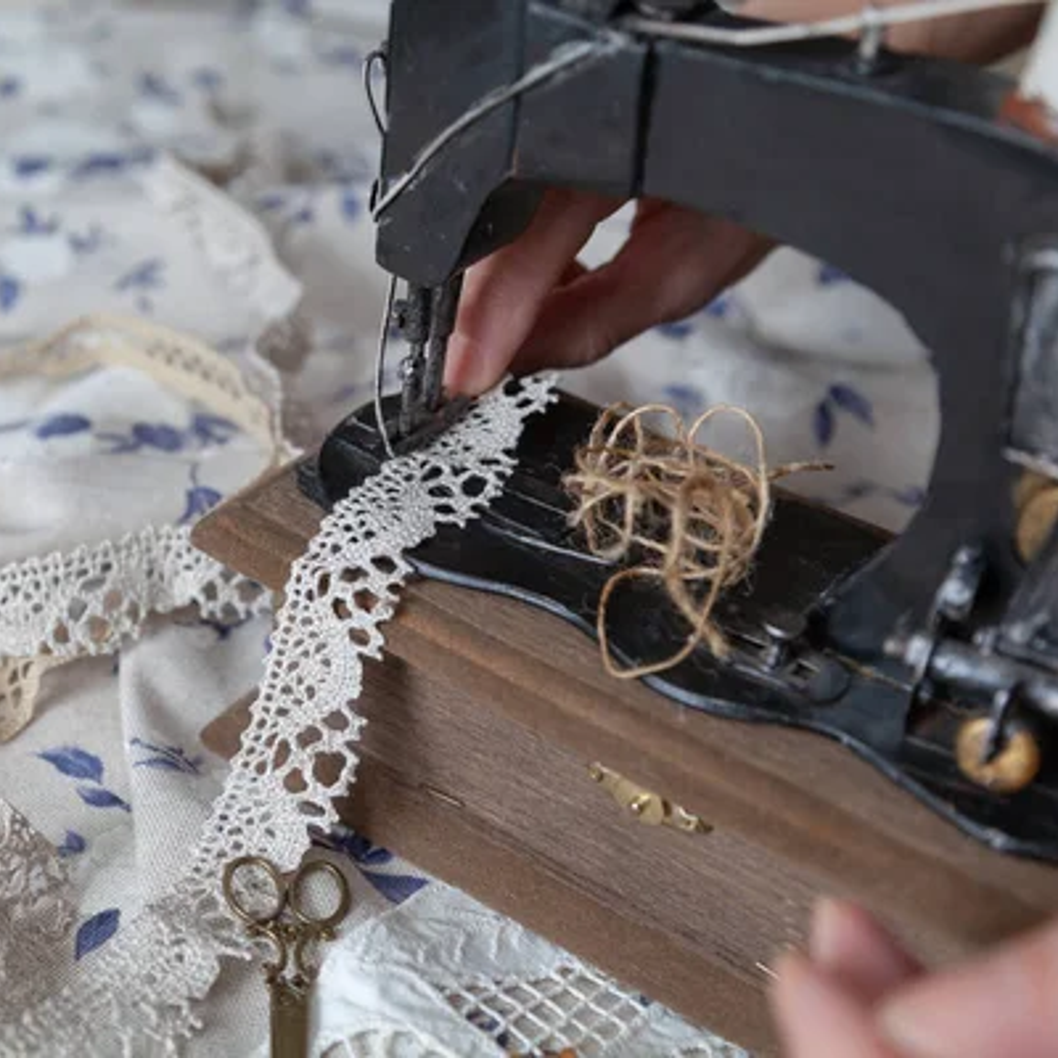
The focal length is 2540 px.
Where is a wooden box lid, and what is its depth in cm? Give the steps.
Position in the image: (686, 747)
Edges: (210, 517), (1035, 921)
Size in pixels = √((1035 − 210)² + (921 − 517)²) = 919 px
Physical size ≈ 17.7 cm
Depth = focal length × physical size ÷ size in pixels = 2540 × 17.7 ÷ 919 = 48.9 cm
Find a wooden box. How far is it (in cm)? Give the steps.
Position in the image: (630, 802)
Edges: (194, 532), (1003, 937)
Size in pixels = √((1003 − 194)² + (937 − 532)²) = 905 px
Physical size ≈ 18.6 cm
Depth = focal length × physical size ÷ size in pixels = 2540 × 18.6 ÷ 905 = 52.2 cm
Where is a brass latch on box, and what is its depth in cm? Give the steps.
Position in the image: (646, 802)
Edges: (591, 773), (710, 831)
Size in pixels = √((710 − 591)² + (831 − 773)²) = 132 px
Physical size ≈ 2.7 cm
Depth = focal length × physical size ÷ size in pixels = 2540 × 2.7 ÷ 132 = 52.0 cm
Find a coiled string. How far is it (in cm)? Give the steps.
Position in the image: (673, 514)
Edges: (662, 406), (686, 659)
Size in pixels = √((686 − 662)² + (659 − 406)²) = 254 px
Physical size ≈ 5.3 cm
Depth = focal length × physical size ÷ size in pixels = 2540 × 5.3 ÷ 254 = 53.0 cm
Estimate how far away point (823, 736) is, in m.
0.49
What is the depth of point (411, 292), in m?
0.54
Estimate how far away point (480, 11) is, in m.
0.50
